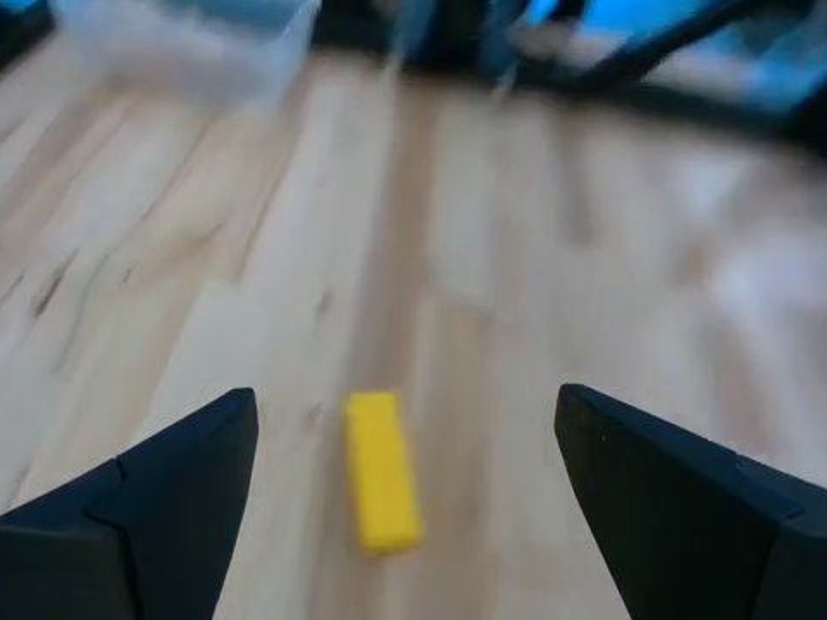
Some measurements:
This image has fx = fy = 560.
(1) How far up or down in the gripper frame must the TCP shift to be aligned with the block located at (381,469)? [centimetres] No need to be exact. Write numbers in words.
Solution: down: ten centimetres
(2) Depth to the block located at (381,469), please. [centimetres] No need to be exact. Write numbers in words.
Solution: twenty-six centimetres
